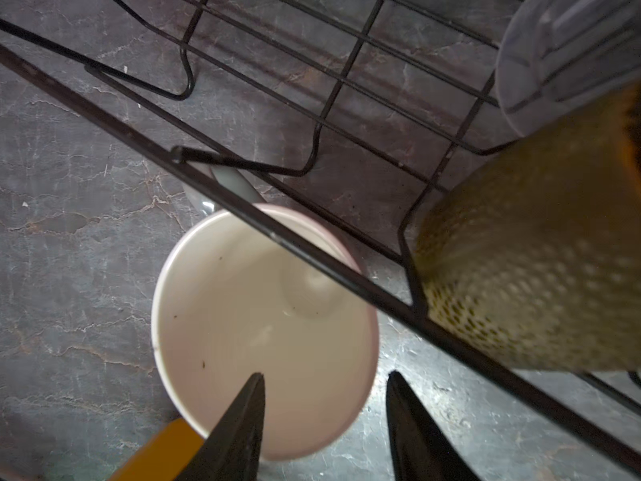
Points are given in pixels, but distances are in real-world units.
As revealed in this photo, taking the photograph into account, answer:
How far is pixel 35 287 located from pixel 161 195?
144 millimetres

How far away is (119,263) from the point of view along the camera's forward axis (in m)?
0.217

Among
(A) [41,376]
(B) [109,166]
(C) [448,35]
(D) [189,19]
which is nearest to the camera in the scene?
(C) [448,35]

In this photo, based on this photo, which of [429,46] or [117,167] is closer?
[429,46]

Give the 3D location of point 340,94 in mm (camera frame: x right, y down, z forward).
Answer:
(13, -91, 177)

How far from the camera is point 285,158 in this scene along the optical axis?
18.7cm

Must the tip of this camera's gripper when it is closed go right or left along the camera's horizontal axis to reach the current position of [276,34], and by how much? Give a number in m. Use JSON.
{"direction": "left", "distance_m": 0.029}

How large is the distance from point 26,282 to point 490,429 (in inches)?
14.77

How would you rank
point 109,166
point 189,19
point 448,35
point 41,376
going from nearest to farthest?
1. point 448,35
2. point 189,19
3. point 109,166
4. point 41,376

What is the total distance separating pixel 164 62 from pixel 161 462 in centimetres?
25.2

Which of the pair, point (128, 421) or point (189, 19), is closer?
point (189, 19)

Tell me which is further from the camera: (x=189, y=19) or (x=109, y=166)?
(x=109, y=166)

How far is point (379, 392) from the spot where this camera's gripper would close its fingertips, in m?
0.110

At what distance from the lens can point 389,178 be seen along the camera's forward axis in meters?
0.175

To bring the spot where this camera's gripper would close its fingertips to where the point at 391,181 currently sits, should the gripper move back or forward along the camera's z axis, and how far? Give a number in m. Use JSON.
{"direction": "forward", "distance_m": 0.079}

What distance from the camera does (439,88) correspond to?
16.6 centimetres

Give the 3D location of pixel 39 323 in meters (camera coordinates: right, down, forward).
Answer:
(-0.241, 0.066, 0.234)

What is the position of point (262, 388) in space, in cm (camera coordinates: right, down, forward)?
(-2.0, 4.7, 9.4)

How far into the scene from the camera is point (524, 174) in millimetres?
66

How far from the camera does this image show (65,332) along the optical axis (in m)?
0.230

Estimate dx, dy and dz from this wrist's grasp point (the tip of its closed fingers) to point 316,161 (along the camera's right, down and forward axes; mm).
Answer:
(-2, -99, 87)

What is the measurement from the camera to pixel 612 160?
0.157 feet

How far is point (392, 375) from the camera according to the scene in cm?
8.5

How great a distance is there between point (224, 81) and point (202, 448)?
20.2cm

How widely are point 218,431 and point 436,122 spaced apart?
0.592 ft

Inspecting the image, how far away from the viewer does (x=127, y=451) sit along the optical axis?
0.223 m

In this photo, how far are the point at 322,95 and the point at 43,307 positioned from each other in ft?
0.931
